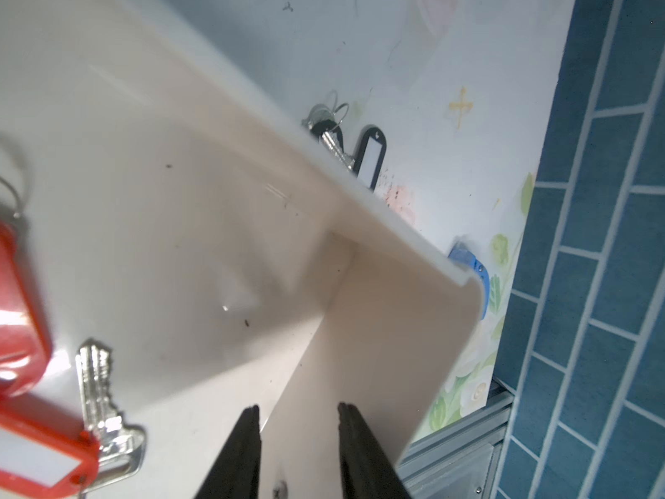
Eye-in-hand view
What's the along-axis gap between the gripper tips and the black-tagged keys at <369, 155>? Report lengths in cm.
13.8cm

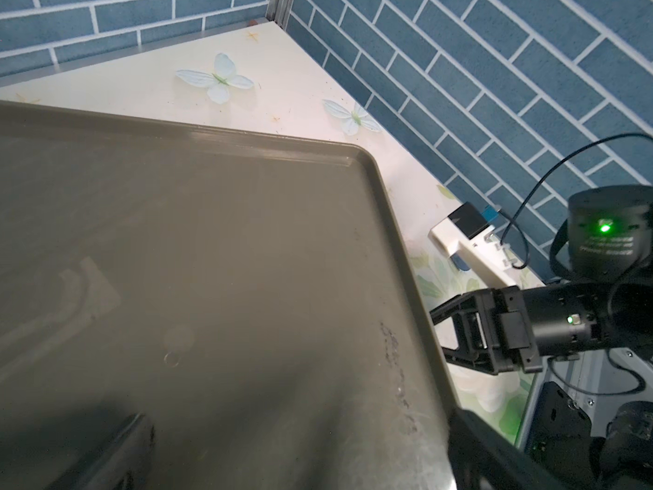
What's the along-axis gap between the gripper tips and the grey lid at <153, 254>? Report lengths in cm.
4.6cm

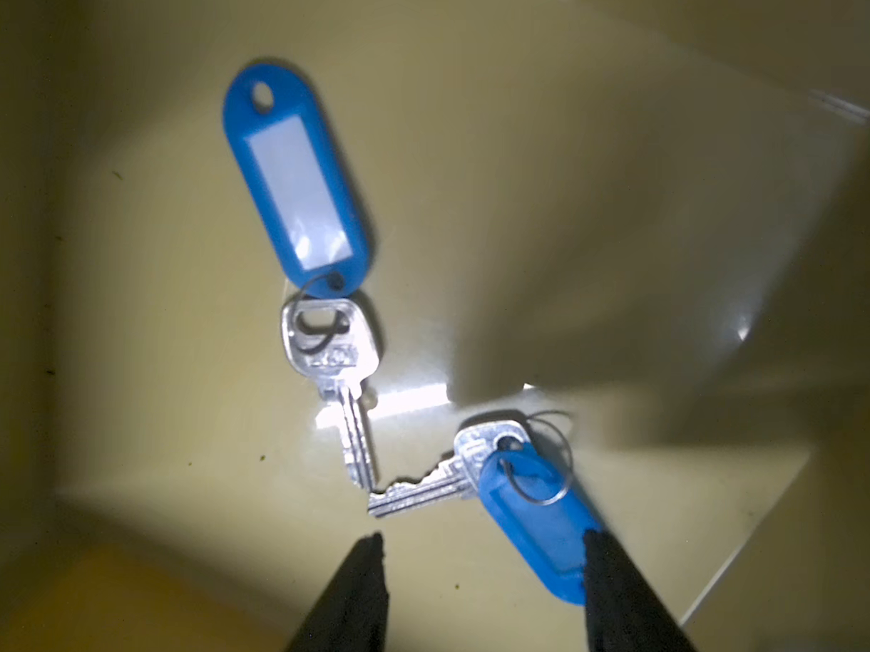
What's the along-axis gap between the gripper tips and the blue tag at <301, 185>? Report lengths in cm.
4.1cm

